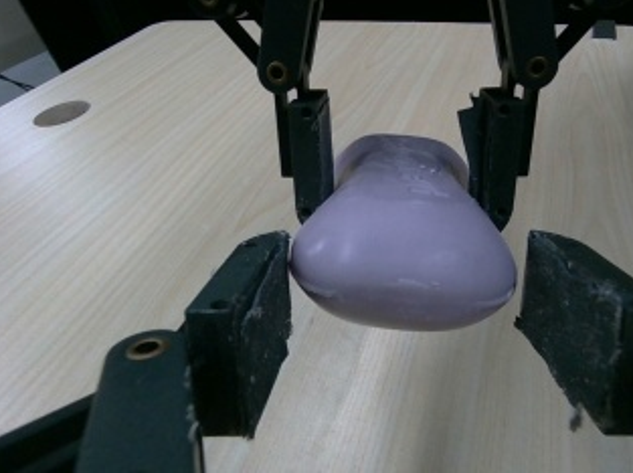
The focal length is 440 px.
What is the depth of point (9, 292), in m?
0.243
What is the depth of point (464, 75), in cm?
40.0
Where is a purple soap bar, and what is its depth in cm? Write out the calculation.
Position in the image: (403, 263)
Edge pixels: (298, 233), (498, 233)
Span in pixels = 498 - 298 = 200 px
True span ≈ 4.8 cm
Distance from the camera = focal length × true span / span in pixels = 440 × 4.8 / 200 = 10.6 cm
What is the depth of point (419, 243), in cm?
10.0
